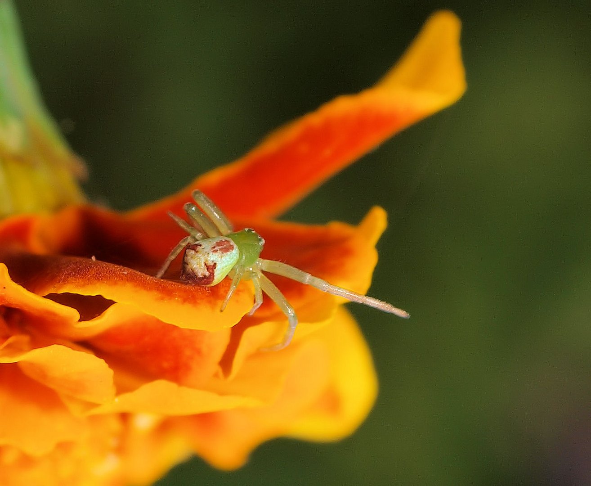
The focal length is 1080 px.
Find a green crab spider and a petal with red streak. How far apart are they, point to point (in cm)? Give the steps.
Green crab spider: pixel (243, 263), depth ≈ 5.0 cm
Petal with red streak: pixel (334, 132), depth ≈ 5.0 cm
Difference in the image plane ≈ 0.7 cm
Depth difference = 5.0 - 5.0 = 0.0 cm
Straight-line distance = sqrt(difference in the image plane^2 + depth difference^2) = sqrt(0.7^2 + 0.0^2) = 0.7 cm
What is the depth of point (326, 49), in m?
0.07
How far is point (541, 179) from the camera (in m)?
0.07
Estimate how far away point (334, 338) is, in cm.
5.7
